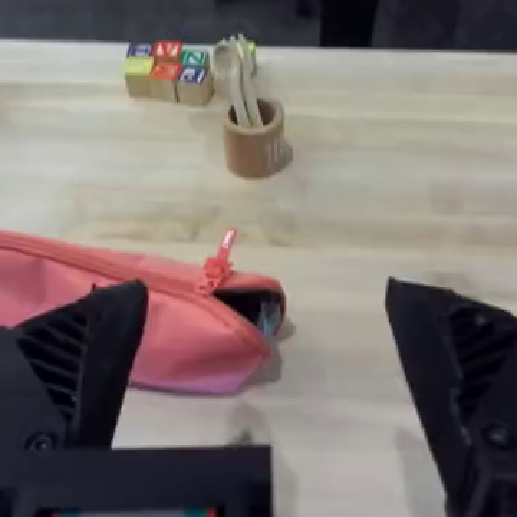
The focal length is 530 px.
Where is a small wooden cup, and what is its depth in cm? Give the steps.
Location: (259, 152)
Edges: (224, 145), (282, 134)
Apparent size = sqrt((282 - 224)**2 + (145 - 134)**2) = 59 px
Actual size ~ 5.4 cm
Distance from the camera = focal length * actual size / apparent size = 530 * 5.4 / 59 = 48.5 cm
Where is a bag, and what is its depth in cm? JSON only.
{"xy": [217, 306], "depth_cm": 32.5}
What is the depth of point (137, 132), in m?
0.553
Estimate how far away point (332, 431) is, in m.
0.363
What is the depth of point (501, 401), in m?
0.114
